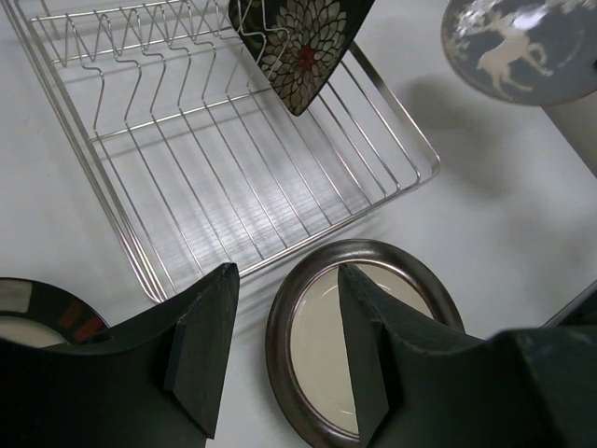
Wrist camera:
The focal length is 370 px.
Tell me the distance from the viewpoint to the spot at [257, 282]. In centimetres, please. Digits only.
38.8
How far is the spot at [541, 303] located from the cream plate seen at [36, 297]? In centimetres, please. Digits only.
57.8
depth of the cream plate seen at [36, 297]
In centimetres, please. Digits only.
30.6
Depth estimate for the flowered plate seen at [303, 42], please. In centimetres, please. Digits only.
40.6
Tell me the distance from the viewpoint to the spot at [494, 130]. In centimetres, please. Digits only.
58.8
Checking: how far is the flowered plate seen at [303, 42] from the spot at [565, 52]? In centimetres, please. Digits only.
31.0
